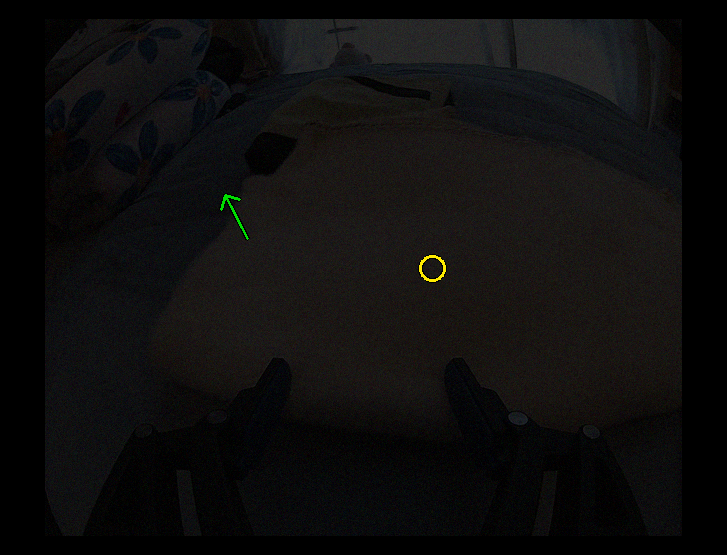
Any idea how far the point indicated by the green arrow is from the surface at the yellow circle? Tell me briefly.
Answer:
27.7 centimeters or so.
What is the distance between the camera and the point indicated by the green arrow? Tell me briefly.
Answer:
It's 29.7 centimeters away.
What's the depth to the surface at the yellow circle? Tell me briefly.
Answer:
Roughly 14.1 centimeters from the viewpoint.
